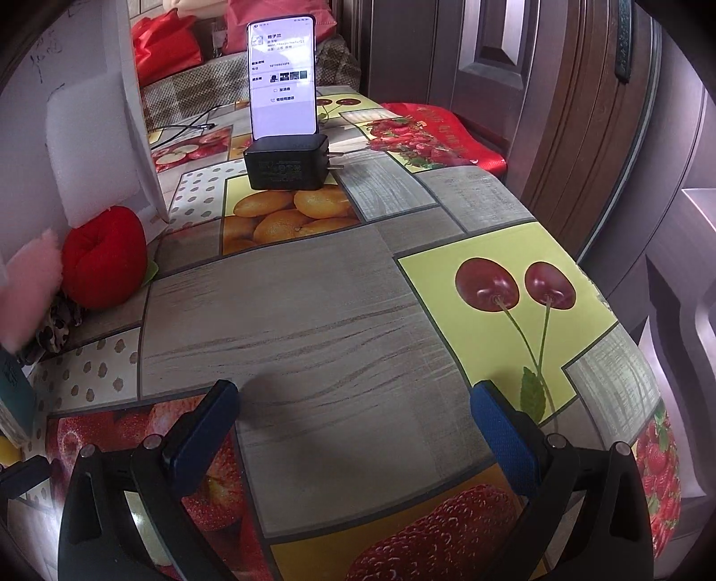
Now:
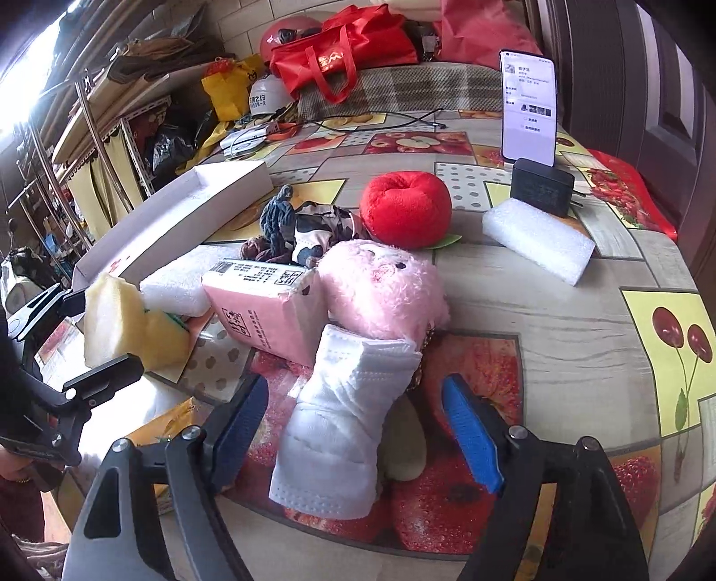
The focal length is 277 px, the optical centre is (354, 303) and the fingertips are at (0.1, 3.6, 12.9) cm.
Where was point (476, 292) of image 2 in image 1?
[174, 338]
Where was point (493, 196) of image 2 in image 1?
[231, 195]
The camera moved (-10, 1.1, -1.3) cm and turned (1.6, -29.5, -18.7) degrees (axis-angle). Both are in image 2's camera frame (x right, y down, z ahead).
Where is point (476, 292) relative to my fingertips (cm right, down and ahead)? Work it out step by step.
In image 1: (174, 338)
Lens distortion: too large to triangulate
Depth ≈ 16.7 cm
Right of the camera ≈ 7.9 cm
Down from the camera ≈ -0.7 cm
From the fingertips = (right, down, depth) - fingertips = (7.9, -0.7, 16.7) - (0.1, 3.6, 12.9) = (7.8, -4.3, 3.8) cm
If I closed now, would that point be between the fingertips? no
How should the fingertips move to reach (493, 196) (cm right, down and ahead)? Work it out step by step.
In image 1: (231, 195)
Lens distortion: too large to triangulate
Depth ≈ 24.0 cm
Right of the camera ≈ 14.1 cm
Down from the camera ≈ -10.8 cm
From the fingertips = (right, down, depth) - fingertips = (14.1, -10.8, 24.0) - (0.1, 3.6, 12.9) = (14.0, -14.4, 11.1) cm
If I closed now, would that point be between the fingertips? no
